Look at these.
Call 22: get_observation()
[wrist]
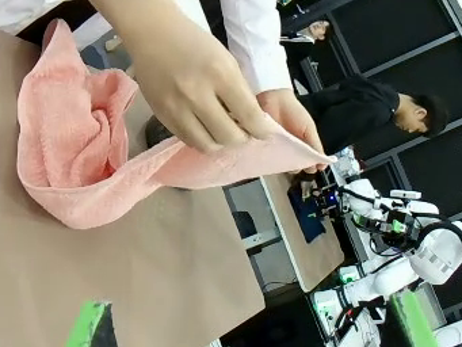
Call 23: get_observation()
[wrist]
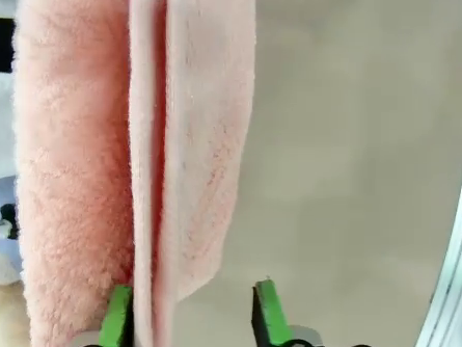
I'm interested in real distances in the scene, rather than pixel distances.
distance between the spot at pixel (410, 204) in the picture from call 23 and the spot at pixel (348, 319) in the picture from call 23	8 inches.
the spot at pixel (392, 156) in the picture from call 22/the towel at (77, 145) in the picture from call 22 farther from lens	The spot at pixel (392, 156) in the picture from call 22.
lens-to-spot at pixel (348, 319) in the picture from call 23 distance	21 inches.
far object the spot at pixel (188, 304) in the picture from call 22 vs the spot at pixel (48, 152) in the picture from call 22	The spot at pixel (188, 304) in the picture from call 22.
